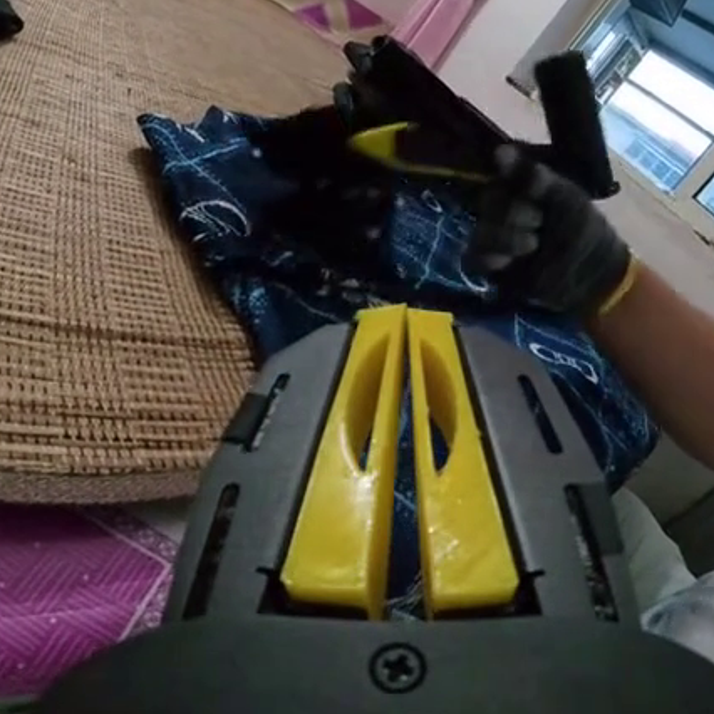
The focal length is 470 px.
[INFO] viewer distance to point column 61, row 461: 0.180 meters
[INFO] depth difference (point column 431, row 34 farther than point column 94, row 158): 1.552 meters
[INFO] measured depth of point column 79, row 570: 0.163 meters
